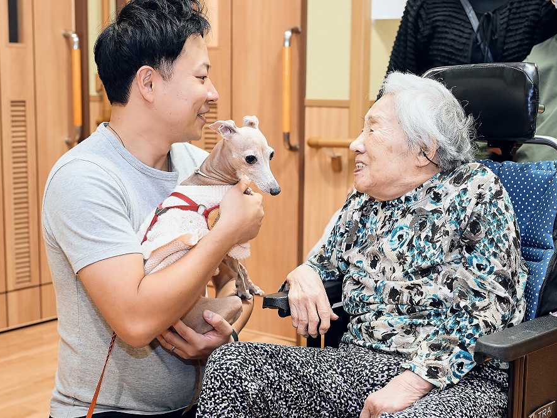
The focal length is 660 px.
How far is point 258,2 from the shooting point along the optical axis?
3.26 m

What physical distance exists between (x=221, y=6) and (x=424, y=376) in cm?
247

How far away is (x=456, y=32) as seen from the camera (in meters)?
2.38

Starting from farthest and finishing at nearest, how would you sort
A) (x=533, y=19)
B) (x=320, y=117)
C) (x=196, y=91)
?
(x=320, y=117), (x=533, y=19), (x=196, y=91)

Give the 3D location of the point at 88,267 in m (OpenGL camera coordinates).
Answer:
(-0.37, -0.12, -1.29)

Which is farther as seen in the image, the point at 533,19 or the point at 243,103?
the point at 243,103

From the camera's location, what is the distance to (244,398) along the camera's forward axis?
1332 millimetres

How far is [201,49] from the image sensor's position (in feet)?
4.92

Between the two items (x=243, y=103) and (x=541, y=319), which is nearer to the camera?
(x=541, y=319)

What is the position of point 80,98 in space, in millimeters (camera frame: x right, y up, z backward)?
(-1089, 606, -3595)

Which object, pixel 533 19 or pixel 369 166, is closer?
pixel 369 166

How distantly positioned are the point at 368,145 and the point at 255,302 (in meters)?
1.92

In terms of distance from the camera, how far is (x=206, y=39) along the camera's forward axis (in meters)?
1.68

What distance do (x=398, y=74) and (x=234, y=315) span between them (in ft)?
2.46

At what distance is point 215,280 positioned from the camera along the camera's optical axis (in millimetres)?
1742

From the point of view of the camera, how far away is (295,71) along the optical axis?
3.19m

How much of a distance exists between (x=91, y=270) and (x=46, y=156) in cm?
253

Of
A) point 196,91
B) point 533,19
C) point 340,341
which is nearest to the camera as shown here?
point 196,91

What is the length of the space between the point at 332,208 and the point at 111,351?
1.88 metres

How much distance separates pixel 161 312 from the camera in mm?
1310

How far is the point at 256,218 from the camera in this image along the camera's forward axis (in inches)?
58.6

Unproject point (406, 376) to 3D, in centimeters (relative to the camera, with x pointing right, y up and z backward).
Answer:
(28, -36, -144)

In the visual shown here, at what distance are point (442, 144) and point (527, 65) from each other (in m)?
0.35
